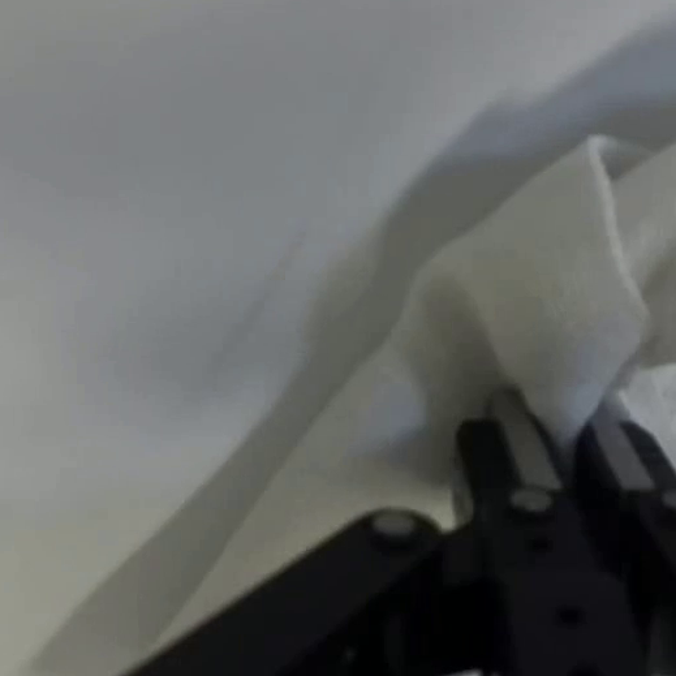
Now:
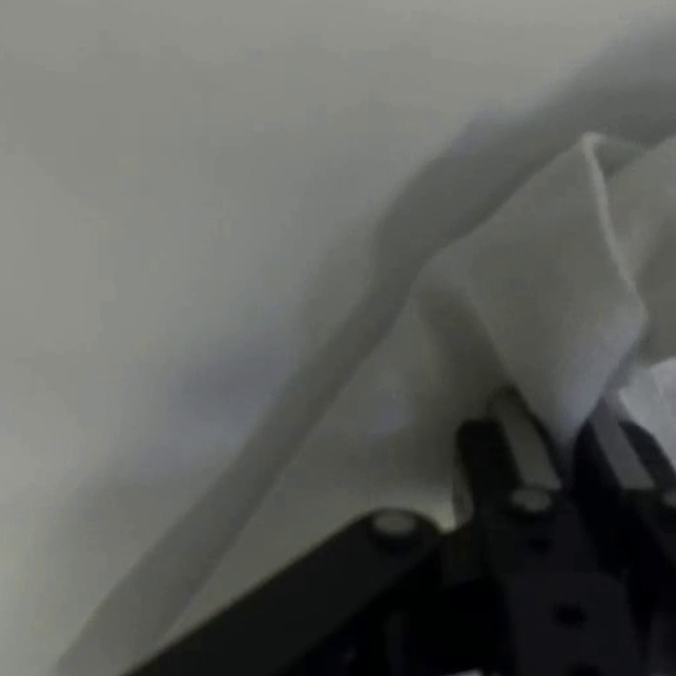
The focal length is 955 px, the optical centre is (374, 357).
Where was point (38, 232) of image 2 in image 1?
out of view
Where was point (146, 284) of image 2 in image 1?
out of view
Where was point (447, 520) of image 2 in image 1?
moved
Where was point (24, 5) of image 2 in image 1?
out of view
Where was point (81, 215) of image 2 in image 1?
out of view
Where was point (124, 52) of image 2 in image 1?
out of view
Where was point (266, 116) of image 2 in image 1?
out of view
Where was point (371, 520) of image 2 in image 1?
on the gripper
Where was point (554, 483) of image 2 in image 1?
on the gripper
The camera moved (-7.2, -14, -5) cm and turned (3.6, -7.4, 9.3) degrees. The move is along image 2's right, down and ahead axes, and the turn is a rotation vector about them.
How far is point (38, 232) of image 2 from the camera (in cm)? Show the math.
In image 1: out of view, so can't triangulate
Estimated depth: about 17.2 cm
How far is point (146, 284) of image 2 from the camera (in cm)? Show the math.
In image 1: out of view, so can't triangulate
Estimated depth: about 17.5 cm
